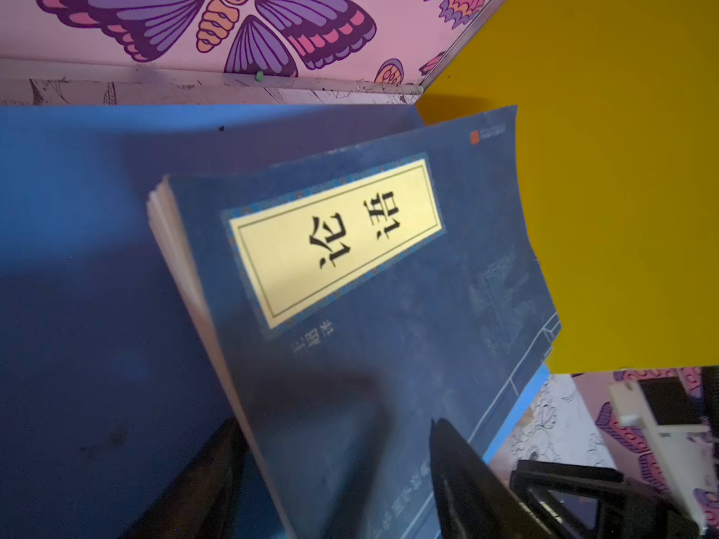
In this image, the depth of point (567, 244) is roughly 180 mm.
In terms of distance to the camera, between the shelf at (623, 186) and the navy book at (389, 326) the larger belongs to the shelf.
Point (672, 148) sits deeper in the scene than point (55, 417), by 65 mm.
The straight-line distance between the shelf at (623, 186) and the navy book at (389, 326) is 137 mm.
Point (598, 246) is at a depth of 170 mm.
